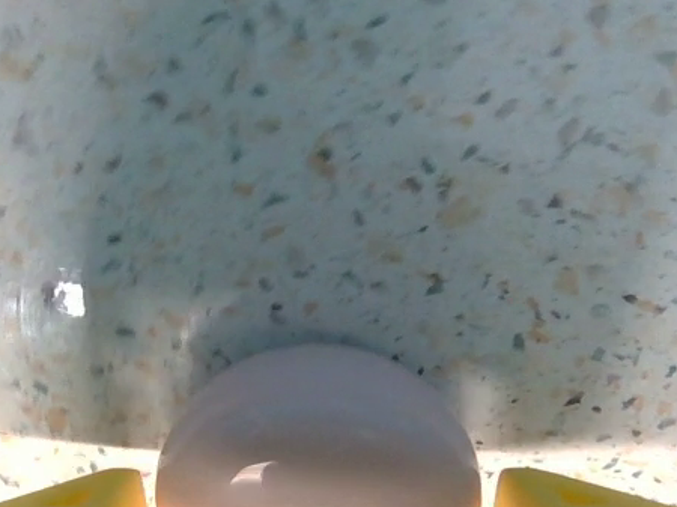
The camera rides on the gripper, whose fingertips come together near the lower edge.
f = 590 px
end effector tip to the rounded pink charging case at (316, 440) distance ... 0.019 metres
